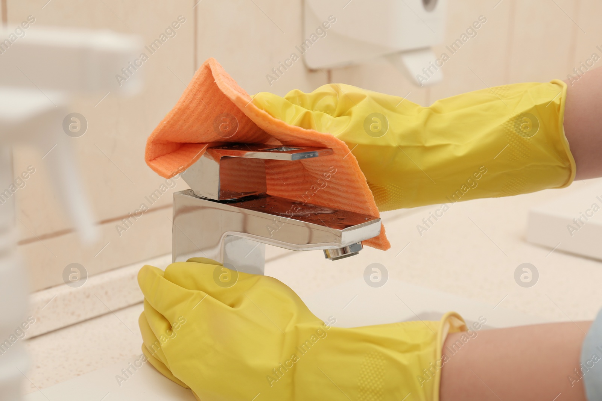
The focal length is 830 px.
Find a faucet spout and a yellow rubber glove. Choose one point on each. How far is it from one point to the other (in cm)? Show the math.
Faucet spout: at (257, 214), depth ≈ 57.3 cm
Yellow rubber glove: at (441, 140), depth ≈ 66.8 cm
Gap across the image ≈ 15.5 cm
Depth gap = 66.8 - 57.3 = 9.5 cm
Total distance = √(gap across the image² + depth gap²) = √(15.5² + 9.5²) = 18.2 cm
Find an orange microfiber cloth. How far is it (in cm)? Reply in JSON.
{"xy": [259, 129], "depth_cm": 59.3}
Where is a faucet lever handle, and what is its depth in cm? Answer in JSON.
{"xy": [240, 168], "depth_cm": 59.8}
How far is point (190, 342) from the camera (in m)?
0.57
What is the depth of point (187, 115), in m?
0.55
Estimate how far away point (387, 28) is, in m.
0.87
